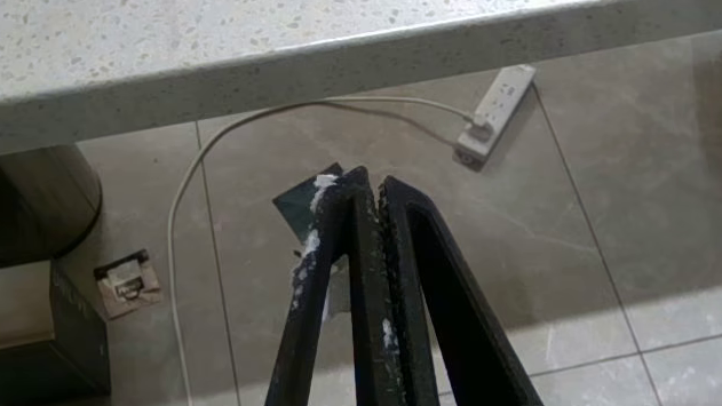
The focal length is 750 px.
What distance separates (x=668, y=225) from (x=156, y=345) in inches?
33.26

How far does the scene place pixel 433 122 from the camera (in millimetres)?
1339

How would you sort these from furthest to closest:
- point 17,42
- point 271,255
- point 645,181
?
point 645,181, point 271,255, point 17,42

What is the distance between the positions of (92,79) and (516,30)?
18.4 cm

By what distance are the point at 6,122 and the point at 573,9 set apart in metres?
0.249

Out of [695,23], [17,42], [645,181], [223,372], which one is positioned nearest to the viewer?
[17,42]

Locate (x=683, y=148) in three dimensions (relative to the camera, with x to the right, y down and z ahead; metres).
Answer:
(0.553, -0.094, 1.337)

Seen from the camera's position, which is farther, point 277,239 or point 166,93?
point 277,239

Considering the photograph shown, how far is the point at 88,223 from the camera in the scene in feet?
3.918

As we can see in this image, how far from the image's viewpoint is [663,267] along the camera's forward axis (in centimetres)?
122.9

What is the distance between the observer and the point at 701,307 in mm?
1197

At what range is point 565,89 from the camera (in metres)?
1.388

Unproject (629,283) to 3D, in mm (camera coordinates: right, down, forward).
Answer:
(422, 127, 1213)

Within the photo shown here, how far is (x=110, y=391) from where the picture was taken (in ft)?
3.543

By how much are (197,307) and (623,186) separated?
0.732m

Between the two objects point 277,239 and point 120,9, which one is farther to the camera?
point 277,239

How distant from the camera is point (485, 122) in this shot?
129.7 cm

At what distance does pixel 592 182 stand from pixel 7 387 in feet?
3.148

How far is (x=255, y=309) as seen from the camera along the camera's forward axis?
3.787ft

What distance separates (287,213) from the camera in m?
1.238

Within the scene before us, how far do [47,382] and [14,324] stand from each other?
0.455ft

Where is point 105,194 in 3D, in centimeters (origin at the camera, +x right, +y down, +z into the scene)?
(-43.0, -1.4, 123.9)
